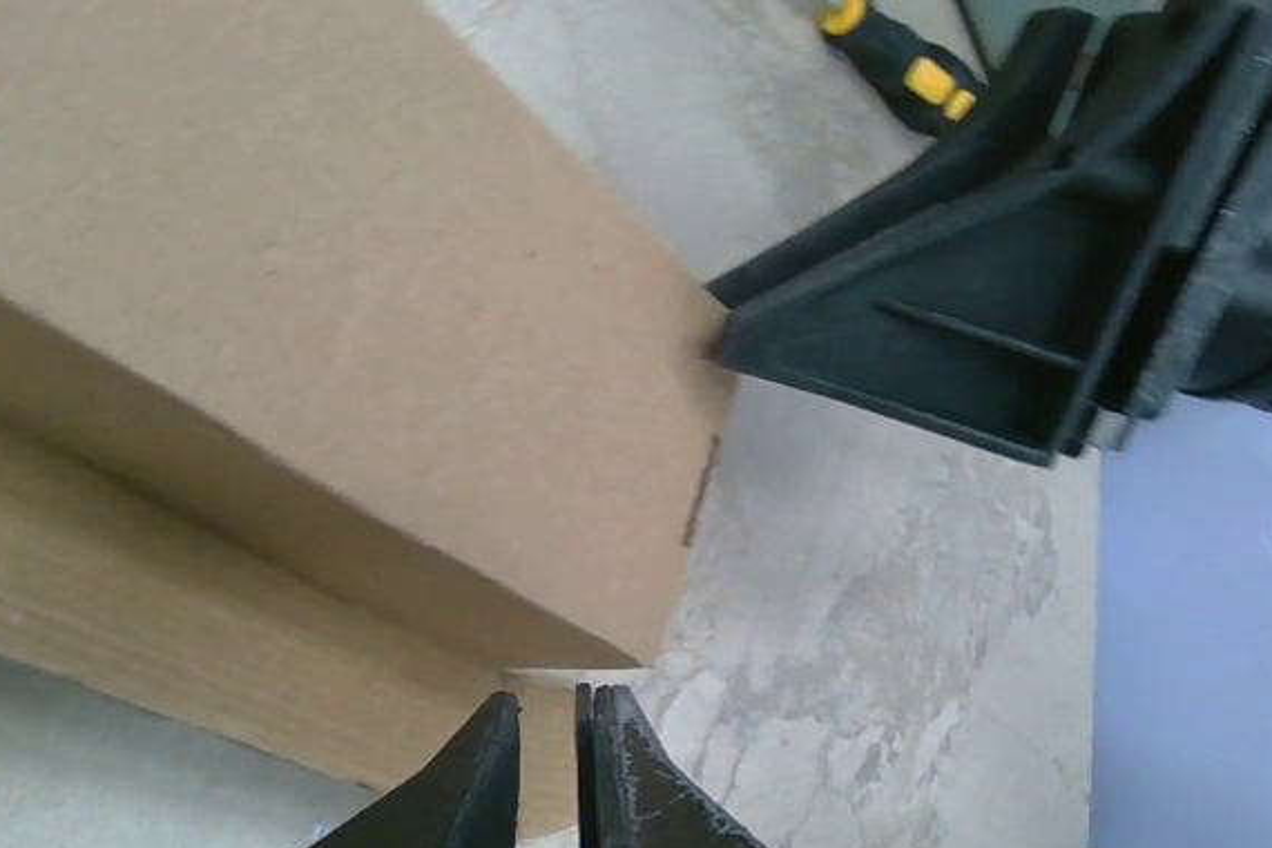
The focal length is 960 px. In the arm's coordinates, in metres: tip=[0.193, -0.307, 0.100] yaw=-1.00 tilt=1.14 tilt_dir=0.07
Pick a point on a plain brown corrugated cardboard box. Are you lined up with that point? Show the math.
Plain brown corrugated cardboard box: at (206, 239)
Where the gripper would land if lowered straight down: (321, 679)
Error right in the picture ≈ -0.043 m
Error up in the picture ≈ 0.069 m
Picture right, in the arm's axes = (cos(yaw), sin(yaw)) = (cos(-1.00), sin(-1.00)) = (0.540, -0.841)
Picture up, in the arm's axes = (-sin(yaw), cos(yaw)) = (0.841, 0.540)
Move = error right × picture right + error up × picture up = -0.043 × (0.540, -0.841) + 0.069 × (0.841, 0.540) = (0.035, 0.073) m
New position = tip + move = (0.193, -0.307) + (0.035, 0.073) = (0.228, -0.234) m
Length of the move = √(0.035² + 0.073²) = 0.081 m
Lined up (within 0.02 m)? 0.081 ≥ 0.02, so no
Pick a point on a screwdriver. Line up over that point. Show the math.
Screwdriver: at (922, 79)
Where the gripper would land if lowered straight down: (321, 679)
Error right in the picture ≈ 0.250 m
Error up in the picture ≈ 0.232 m
Picture right, in the arm's axes = (cos(yaw), sin(yaw)) = (cos(-1.00), sin(-1.00)) = (0.540, -0.841)
Picture up, in the arm's axes = (-sin(yaw), cos(yaw)) = (0.841, 0.540)
Move = error right × picture right + error up × picture up = 0.250 × (0.540, -0.841) + 0.232 × (0.841, 0.540) = (0.330, -0.085) m
New position = tip + move = (0.193, -0.307) + (0.330, -0.085) = (0.523, -0.392) m
Length of the move = √(0.330² + (-0.085)²) = 0.341 m
Lined up to begin with (within 0.02 m)? 0.341 ≥ 0.02, so no
